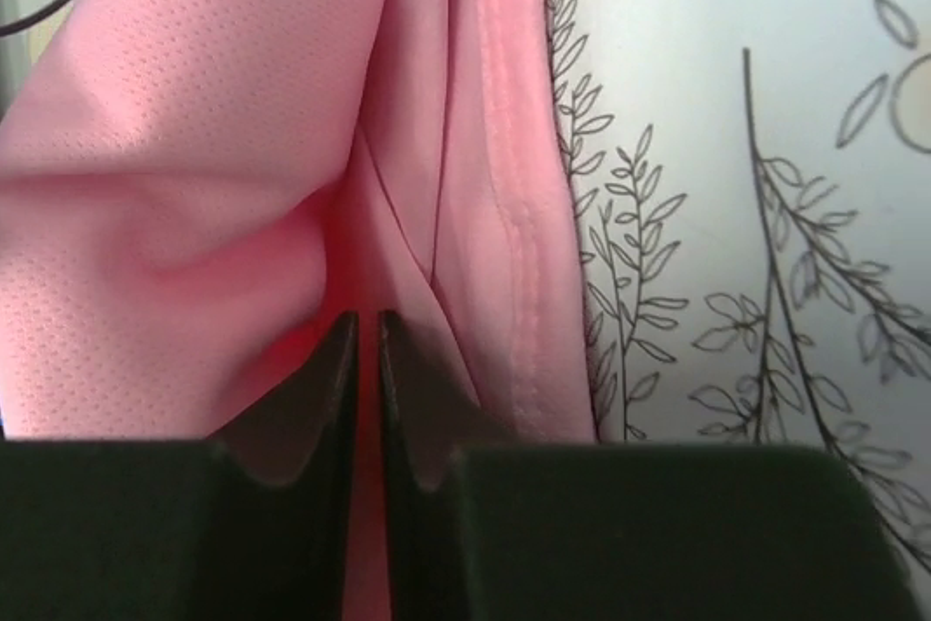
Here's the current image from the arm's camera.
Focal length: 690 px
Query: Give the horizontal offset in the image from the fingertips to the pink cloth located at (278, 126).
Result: left: 14 mm
